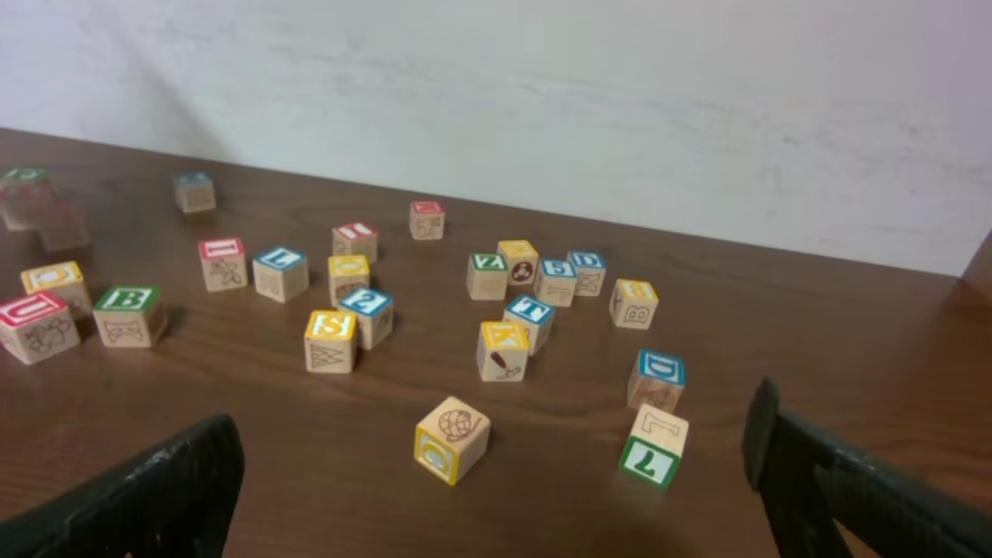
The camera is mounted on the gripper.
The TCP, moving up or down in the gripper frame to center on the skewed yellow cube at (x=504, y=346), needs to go 4in down.
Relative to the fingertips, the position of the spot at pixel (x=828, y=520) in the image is lower.
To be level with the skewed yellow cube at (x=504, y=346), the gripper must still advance 9in.
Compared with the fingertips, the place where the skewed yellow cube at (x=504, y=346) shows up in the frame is higher.
